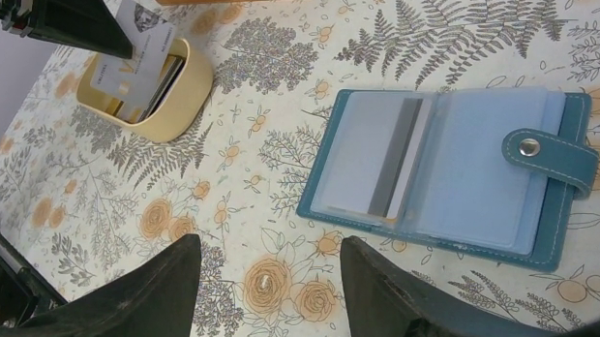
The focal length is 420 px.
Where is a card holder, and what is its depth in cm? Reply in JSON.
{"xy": [483, 193], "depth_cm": 23.0}
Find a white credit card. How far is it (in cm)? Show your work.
Location: (127, 76)
Opposite edges: (117, 98), (153, 12)
Size in the image = √((153 − 117)² + (98 − 12)²) = 93 px
Actual size ≈ 8.3 cm
Distance = focal length × actual size / size in the image = 420 × 8.3 / 93 = 37.5 cm
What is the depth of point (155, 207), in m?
0.398
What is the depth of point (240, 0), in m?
0.454
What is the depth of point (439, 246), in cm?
23.9
